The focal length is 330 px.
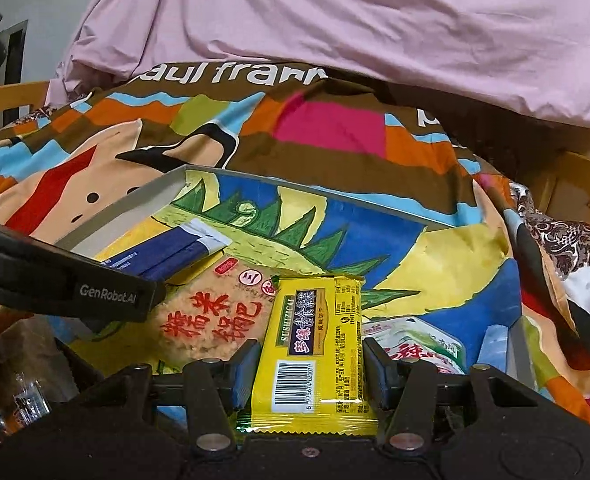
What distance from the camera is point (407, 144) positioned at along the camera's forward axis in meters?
0.403

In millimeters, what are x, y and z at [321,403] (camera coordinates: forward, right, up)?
(108, 9, -58)

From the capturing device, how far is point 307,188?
12.88 inches

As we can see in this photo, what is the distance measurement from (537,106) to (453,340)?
0.438 metres

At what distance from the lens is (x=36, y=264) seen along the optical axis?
74 mm

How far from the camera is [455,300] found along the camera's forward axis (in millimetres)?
238

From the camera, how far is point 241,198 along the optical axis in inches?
13.39

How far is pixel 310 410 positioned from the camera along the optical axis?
0.349 feet

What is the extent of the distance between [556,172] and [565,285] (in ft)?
1.057

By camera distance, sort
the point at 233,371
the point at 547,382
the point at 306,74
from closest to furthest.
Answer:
the point at 233,371, the point at 547,382, the point at 306,74

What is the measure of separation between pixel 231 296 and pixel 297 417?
0.359 feet

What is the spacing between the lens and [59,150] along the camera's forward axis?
346mm

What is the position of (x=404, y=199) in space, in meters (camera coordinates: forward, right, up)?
(0.352, 0.121, 0.046)

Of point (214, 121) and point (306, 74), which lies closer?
point (214, 121)

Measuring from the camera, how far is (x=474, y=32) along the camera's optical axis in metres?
0.385

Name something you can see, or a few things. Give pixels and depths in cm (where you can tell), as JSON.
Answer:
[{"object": "white-green packet", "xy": [412, 342]}, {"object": "tray", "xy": [126, 209], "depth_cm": 29.6}, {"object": "yellow snack bar", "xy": [314, 342], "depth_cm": 13.3}]

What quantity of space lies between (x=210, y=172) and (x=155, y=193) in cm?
6.6

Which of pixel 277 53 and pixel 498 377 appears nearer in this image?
pixel 498 377
